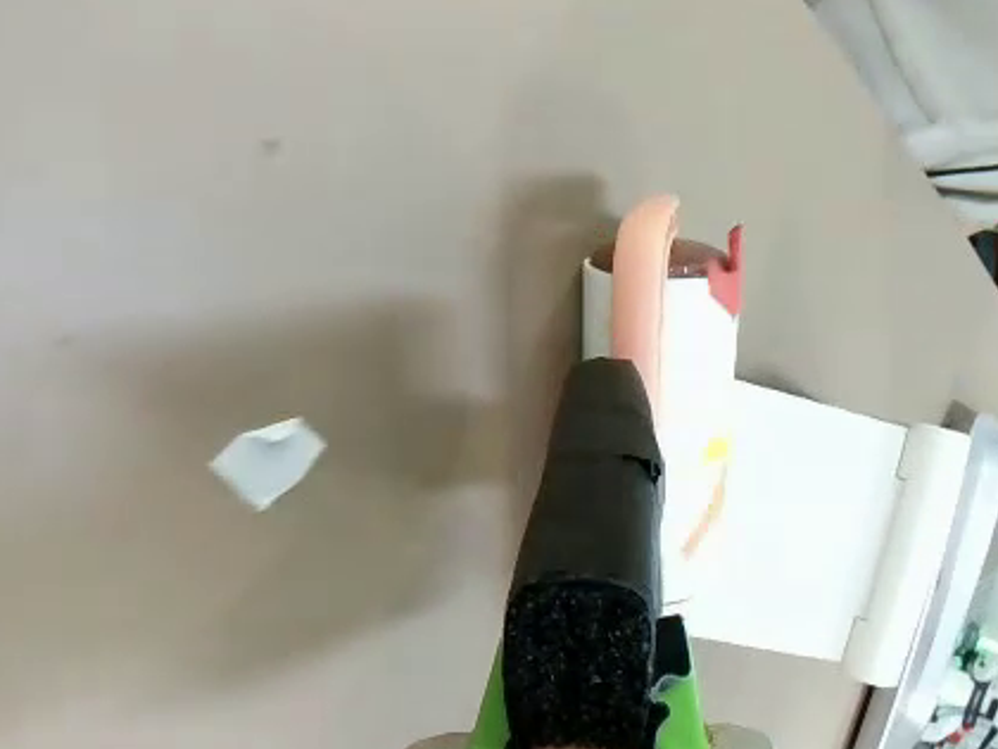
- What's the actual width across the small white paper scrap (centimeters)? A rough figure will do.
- 2 cm.
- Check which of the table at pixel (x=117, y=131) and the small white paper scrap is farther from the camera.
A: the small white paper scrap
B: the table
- A
